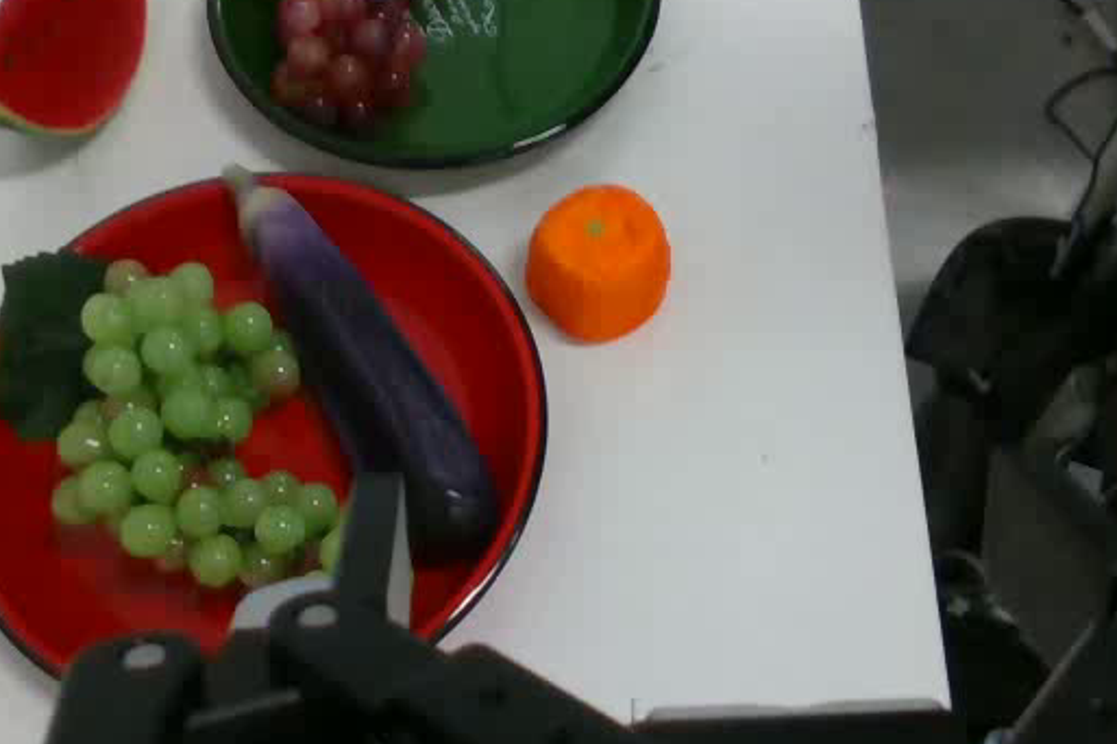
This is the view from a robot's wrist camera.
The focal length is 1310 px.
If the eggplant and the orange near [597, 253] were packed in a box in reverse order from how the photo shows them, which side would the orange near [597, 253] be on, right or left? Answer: Left.
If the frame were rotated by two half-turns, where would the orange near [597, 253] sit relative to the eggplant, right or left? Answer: Right.
